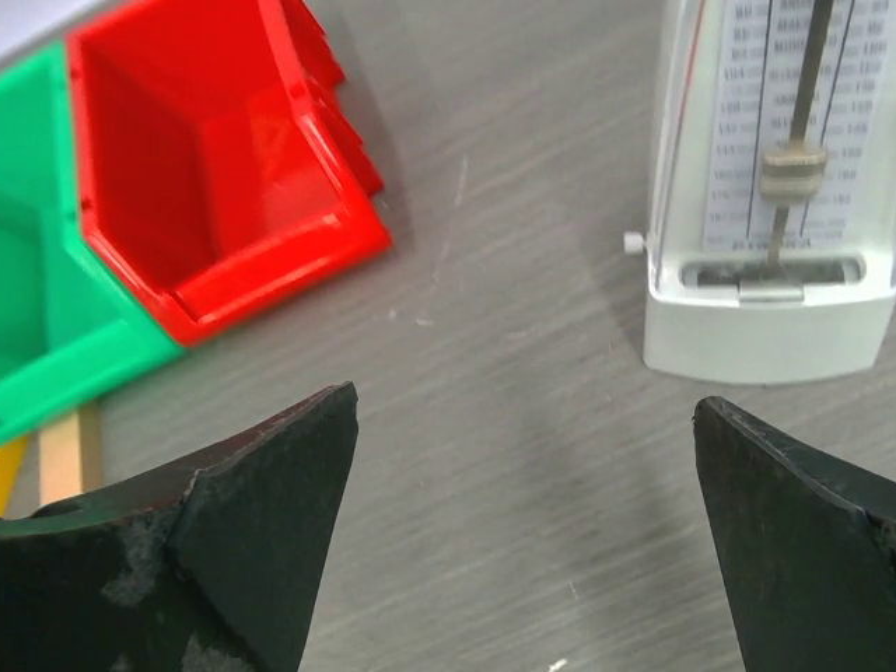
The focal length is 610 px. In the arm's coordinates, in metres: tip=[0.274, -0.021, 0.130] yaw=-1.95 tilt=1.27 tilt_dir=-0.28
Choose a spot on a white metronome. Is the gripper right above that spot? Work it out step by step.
White metronome: at (804, 80)
Going straight down, the gripper lands at: (605, 476)
Error right in the picture ≈ 0.072 m
Error up in the picture ≈ 0.061 m
Picture right, in the arm's axes = (cos(yaw), sin(yaw)) = (cos(-1.95), sin(-1.95)) = (-0.370, -0.929)
Picture up, in the arm's axes = (-sin(yaw), cos(yaw)) = (0.929, -0.370)
Move = error right * picture right + error up * picture up = 0.072 * (-0.370, -0.929) + 0.061 * (0.929, -0.370) = (0.030, -0.089) m
New position = tip + move = (0.274, -0.021) + (0.030, -0.089) = (0.304, -0.110) m
Length of the move = sqrt(0.030^2 + (-0.089)^2) = 0.094 m
Lined up (within 0.02 m)? 0.094 >= 0.02, so no
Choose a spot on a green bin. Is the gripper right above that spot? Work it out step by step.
Green bin: at (9, 308)
Going straight down, the gripper lands at: (605, 476)
Error right in the picture ≈ -0.336 m
Error up in the picture ≈ 0.101 m
Picture right, in the arm's axes = (cos(yaw), sin(yaw)) = (cos(-1.95), sin(-1.95)) = (-0.370, -0.929)
Picture up, in the arm's axes = (-sin(yaw), cos(yaw)) = (0.929, -0.370)
Move = error right * picture right + error up * picture up = -0.336 * (-0.370, -0.929) + 0.101 * (0.929, -0.370) = (0.218, 0.275) m
New position = tip + move = (0.274, -0.021) + (0.218, 0.275) = (0.492, 0.254) m
Length of the move = sqrt(0.218^2 + 0.275^2) = 0.351 m
Lined up (within 0.02 m)? 0.351 >= 0.02, so no
